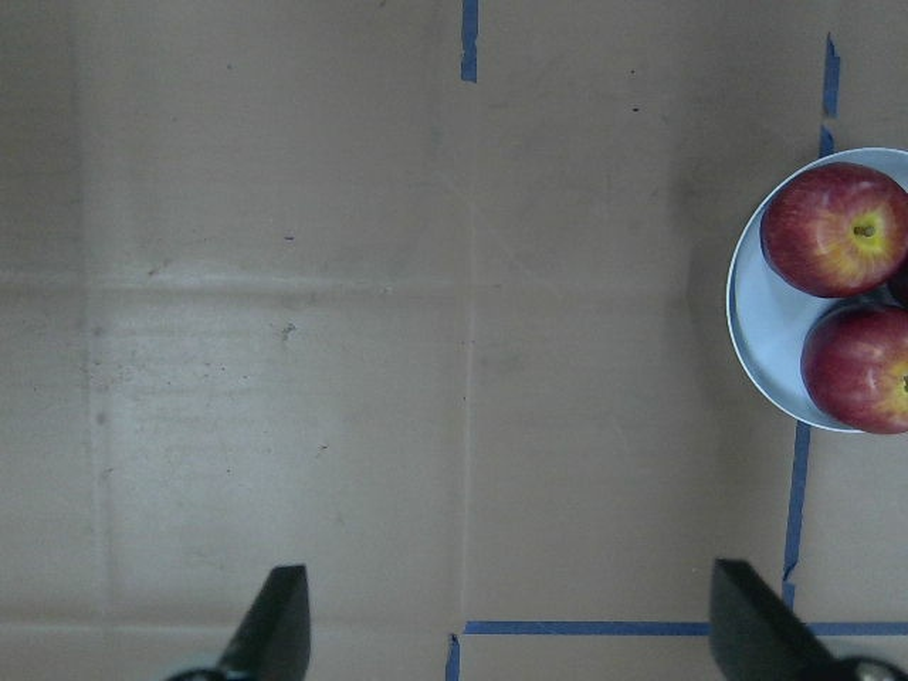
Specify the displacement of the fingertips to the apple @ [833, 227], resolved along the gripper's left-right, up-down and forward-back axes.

Right: 19.8 centimetres; up: 10.2 centimetres; forward: 21.6 centimetres

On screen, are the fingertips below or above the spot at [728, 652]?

Above

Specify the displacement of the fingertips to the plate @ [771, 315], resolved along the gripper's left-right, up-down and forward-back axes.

Right: 19.5 centimetres; up: 4.9 centimetres; forward: 27.9 centimetres

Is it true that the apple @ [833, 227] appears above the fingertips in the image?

Yes

